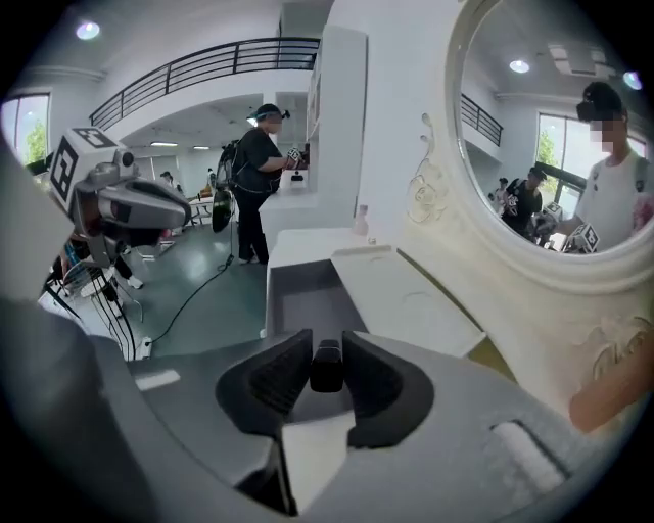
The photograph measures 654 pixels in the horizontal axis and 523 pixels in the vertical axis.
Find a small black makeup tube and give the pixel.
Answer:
(325, 365)

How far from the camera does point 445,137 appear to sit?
0.249 meters

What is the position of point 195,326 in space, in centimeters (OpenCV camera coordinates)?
(-108.6, 57.4, 98.6)

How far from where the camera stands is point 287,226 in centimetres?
97.8

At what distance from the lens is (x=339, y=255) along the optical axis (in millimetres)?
298

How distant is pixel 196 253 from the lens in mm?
1942

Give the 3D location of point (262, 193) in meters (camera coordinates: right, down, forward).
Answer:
(-0.554, -0.542, 1.207)

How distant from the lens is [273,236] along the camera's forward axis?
100.1cm

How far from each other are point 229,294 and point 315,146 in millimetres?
1582

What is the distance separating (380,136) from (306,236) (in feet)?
1.793

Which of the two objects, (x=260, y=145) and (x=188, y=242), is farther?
(x=188, y=242)

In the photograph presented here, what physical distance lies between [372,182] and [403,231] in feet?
1.356

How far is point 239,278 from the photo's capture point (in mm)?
1530

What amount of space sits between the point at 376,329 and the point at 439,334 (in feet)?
0.263

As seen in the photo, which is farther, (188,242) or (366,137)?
(188,242)

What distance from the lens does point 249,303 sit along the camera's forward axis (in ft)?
4.089

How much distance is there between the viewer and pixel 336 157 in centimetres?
79.0
